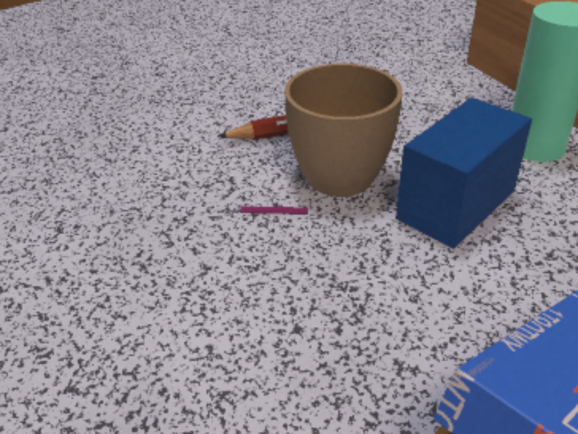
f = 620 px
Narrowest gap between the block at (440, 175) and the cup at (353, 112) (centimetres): 1.3
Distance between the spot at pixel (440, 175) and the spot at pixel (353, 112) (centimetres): 7.3
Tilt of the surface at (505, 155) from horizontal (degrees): 90
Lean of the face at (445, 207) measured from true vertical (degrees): 0
